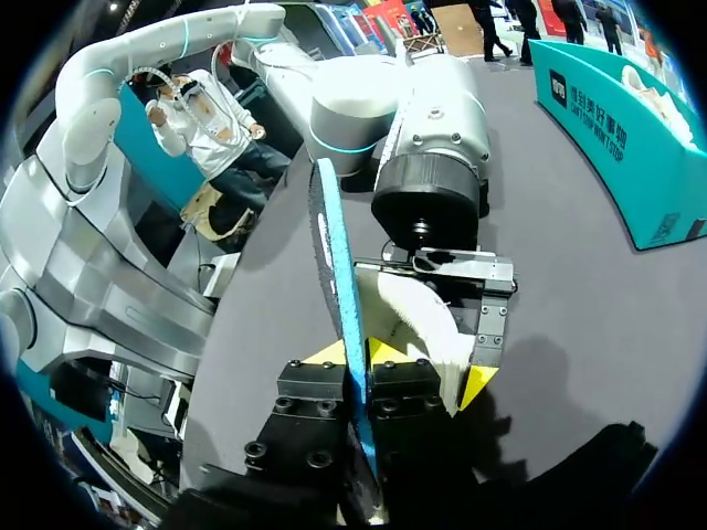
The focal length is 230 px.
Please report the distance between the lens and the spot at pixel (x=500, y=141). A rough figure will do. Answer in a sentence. Measured from the camera, the spot at pixel (x=500, y=141) is 28 centimeters away.
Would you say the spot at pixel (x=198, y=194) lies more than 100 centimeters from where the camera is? Yes
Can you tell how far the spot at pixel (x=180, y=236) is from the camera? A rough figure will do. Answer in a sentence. The spot at pixel (x=180, y=236) appears at a camera distance of 87 centimeters.
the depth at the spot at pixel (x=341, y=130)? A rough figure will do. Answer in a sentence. In this image, the depth of the spot at pixel (x=341, y=130) is roughly 24 centimeters.
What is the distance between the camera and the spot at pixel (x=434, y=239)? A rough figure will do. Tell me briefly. The depth of the spot at pixel (x=434, y=239) is 15 centimeters.
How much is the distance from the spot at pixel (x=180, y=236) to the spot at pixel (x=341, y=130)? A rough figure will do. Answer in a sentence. The straight-line distance between the spot at pixel (x=180, y=236) and the spot at pixel (x=341, y=130) is 103 centimeters.
